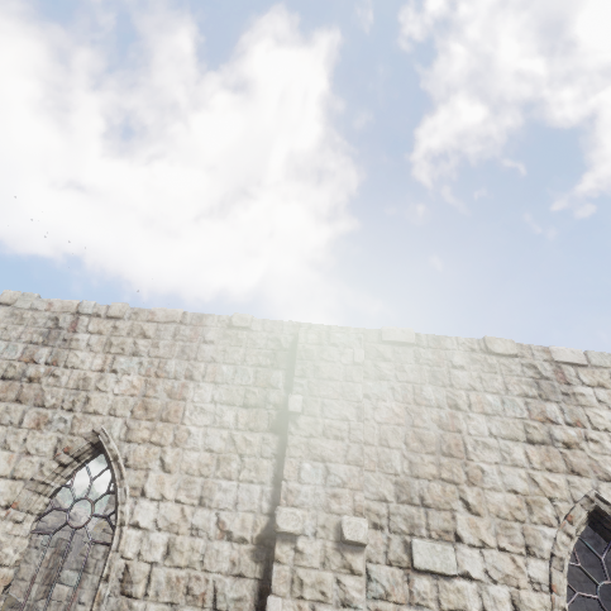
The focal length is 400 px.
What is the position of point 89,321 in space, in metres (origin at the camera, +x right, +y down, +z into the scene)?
(-4.82, 0.37, 8.72)

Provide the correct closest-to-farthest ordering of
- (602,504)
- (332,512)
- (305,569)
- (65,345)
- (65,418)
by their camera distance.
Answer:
(305,569) < (332,512) < (602,504) < (65,418) < (65,345)

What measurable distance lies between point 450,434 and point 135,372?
6.01 metres

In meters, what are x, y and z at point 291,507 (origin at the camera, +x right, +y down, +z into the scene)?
(-0.24, 3.03, 6.37)

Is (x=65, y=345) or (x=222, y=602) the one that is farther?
(x=65, y=345)

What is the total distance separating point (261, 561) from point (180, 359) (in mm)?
3760

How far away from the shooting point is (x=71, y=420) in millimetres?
7503

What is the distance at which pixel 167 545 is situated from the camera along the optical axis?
6435 millimetres

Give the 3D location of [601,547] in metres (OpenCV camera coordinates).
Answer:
(9.75, 7.97, 14.98)

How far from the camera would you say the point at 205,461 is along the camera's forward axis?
23.3 ft

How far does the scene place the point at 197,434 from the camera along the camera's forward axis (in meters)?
7.36

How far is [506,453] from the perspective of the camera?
7.35 metres

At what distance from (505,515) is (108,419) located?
688 cm

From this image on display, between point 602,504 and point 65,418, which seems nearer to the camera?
point 602,504

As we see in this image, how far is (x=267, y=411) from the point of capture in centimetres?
761

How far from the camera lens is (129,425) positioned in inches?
293

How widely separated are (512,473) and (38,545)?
15762mm

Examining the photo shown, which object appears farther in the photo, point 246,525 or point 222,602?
point 246,525

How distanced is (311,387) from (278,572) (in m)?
2.80

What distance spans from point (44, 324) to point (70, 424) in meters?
2.58

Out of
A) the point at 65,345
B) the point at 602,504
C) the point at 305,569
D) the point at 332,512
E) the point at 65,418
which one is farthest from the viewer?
the point at 65,345

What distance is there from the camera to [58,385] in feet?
25.8

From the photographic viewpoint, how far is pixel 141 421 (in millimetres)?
7468
